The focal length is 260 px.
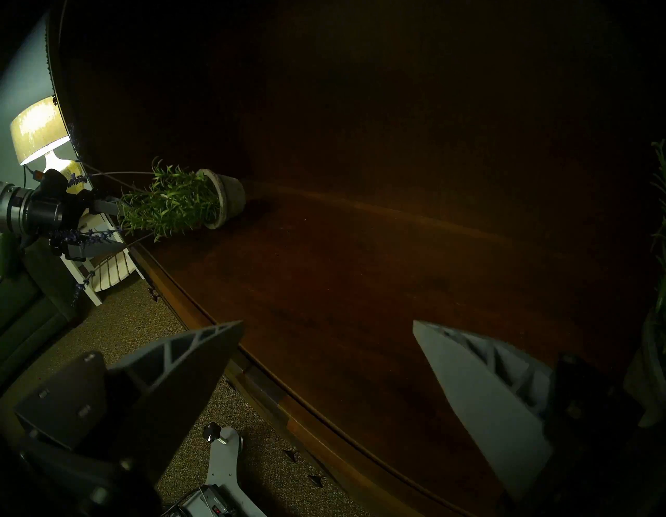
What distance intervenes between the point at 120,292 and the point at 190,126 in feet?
5.627

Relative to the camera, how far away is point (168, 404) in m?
0.061

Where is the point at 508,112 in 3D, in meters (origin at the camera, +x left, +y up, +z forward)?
(-0.181, 0.145, 0.222)

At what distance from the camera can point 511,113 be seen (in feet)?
0.723

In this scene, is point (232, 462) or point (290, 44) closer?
point (290, 44)

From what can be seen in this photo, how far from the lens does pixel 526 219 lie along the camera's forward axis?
0.263 metres

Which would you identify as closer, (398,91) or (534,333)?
(534,333)

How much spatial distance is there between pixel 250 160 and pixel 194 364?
0.555 m

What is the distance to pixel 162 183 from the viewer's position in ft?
1.142

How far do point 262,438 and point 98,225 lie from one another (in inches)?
63.48

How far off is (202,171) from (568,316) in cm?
49.5

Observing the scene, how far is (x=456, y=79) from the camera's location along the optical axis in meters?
0.236

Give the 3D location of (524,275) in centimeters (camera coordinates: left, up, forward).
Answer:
(-20.3, -2.0, 24.0)

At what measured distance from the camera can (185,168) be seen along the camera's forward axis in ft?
1.718

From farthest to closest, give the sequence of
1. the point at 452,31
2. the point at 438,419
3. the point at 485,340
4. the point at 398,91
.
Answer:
1. the point at 398,91
2. the point at 452,31
3. the point at 438,419
4. the point at 485,340

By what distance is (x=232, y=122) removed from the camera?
52.0cm

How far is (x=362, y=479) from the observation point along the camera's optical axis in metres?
0.142

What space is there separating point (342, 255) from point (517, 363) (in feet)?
0.838

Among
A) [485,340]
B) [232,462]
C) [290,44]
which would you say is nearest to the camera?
[485,340]

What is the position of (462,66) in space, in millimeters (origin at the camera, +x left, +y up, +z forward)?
(-137, 195, 225)

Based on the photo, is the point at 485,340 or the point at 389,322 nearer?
the point at 485,340

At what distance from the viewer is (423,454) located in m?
0.141

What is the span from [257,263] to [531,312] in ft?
1.001
